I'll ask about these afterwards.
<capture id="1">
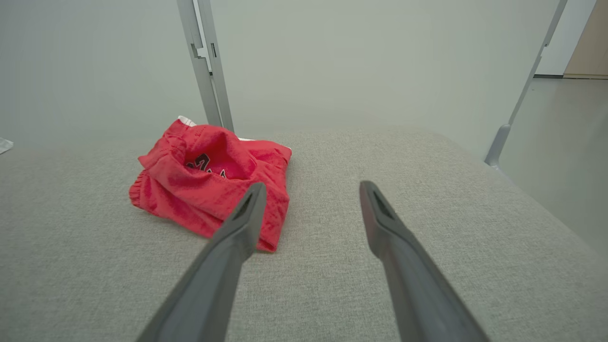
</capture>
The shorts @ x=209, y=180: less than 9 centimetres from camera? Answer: No
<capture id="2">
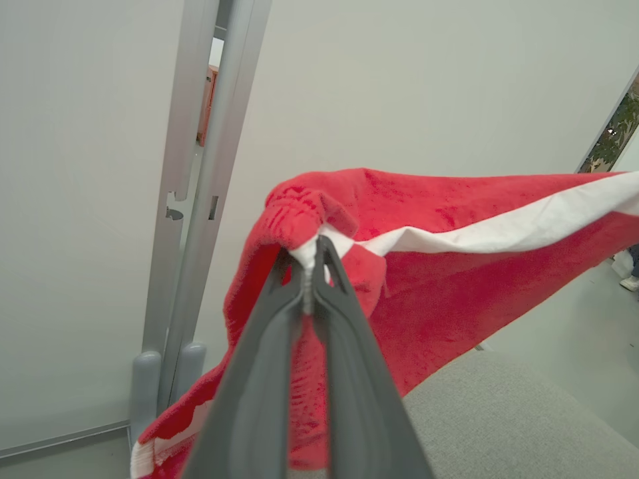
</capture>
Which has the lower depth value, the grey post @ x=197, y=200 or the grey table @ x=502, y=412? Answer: The grey post
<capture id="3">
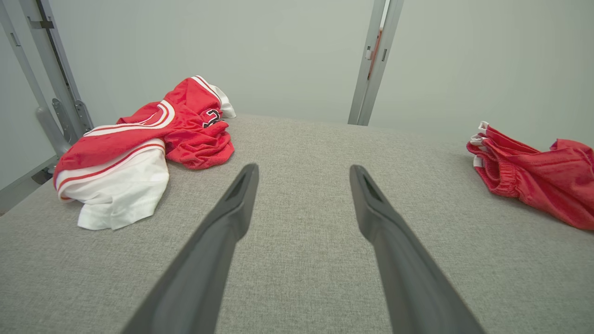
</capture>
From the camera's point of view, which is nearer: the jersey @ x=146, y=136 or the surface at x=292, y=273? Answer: The surface at x=292, y=273
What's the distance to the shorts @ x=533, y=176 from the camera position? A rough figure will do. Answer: 28 centimetres
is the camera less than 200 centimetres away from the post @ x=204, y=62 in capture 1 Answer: Yes
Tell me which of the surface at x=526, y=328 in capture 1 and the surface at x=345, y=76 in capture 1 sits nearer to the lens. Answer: The surface at x=526, y=328 in capture 1
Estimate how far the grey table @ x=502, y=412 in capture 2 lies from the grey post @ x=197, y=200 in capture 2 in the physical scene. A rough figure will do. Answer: 52 centimetres
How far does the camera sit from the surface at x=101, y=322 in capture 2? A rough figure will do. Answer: 40 centimetres
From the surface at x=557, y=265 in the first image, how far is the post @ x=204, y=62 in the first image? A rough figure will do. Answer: 78 centimetres
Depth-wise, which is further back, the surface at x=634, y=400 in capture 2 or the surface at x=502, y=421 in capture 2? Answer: The surface at x=634, y=400 in capture 2
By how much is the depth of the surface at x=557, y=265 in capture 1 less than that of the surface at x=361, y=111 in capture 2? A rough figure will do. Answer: 24 centimetres
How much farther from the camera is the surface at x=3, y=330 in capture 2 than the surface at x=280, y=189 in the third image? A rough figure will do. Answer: 6 centimetres
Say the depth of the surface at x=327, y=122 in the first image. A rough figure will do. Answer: 76 centimetres
